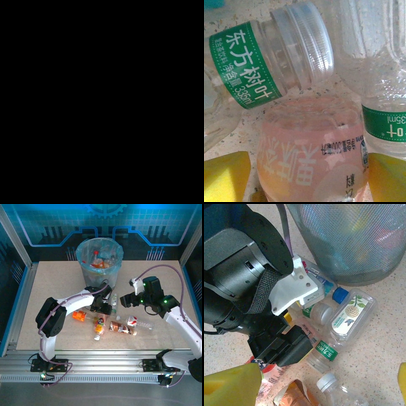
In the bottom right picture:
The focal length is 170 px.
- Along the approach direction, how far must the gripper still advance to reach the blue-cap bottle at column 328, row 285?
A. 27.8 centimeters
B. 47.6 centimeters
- A
